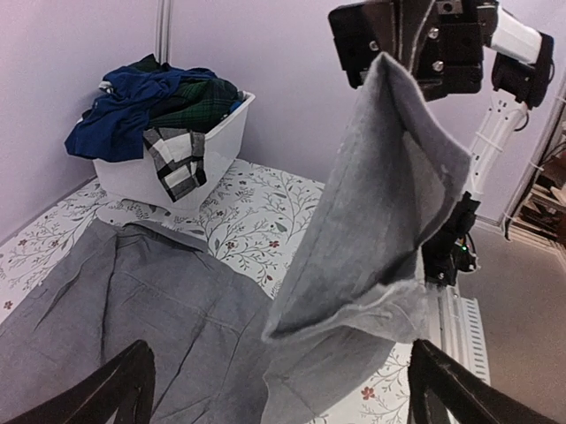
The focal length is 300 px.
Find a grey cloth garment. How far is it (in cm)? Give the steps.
Position in the image: (178, 155)
Edge pixels: (173, 128), (176, 201)
Span in the image = √((176 − 173)² + (201 − 128)²) = 73 px
True span ≈ 11.0 cm
Distance from the camera = focal length × true span / span in the image = 300 × 11.0 / 73 = 45.2 cm
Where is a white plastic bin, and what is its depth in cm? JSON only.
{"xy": [130, 180], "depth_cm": 49.7}
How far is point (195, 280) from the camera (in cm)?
40.7
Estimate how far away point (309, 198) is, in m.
0.657
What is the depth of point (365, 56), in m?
0.182
